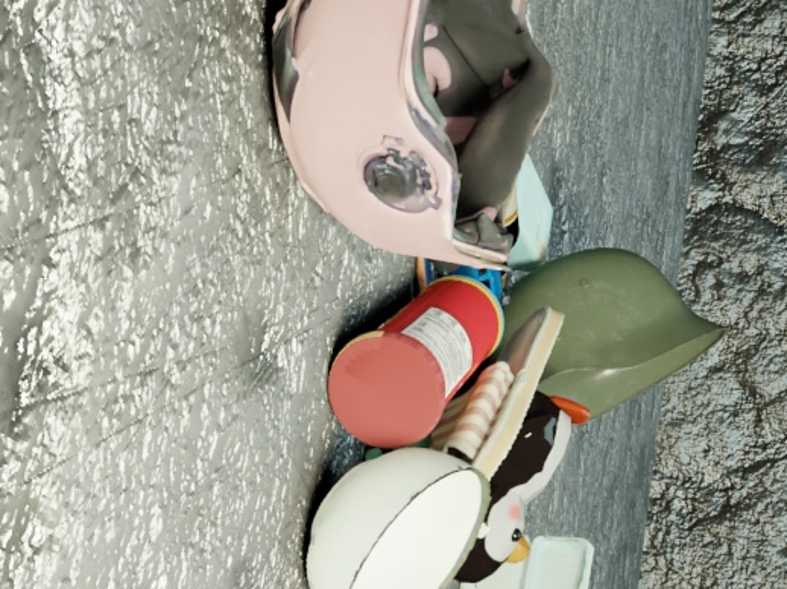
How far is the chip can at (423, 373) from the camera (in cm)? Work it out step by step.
Opposite edges: (472, 279), (353, 437)
Real span parallel to the image plane ≈ 15.5 cm
Span in the image = √((472 − 353)² + (437 − 279)²) = 198 px
Focal length ≈ 1390 px
Depth = focal length × real span / span in the image = 1390 × 15.5 / 198 = 108.8 cm
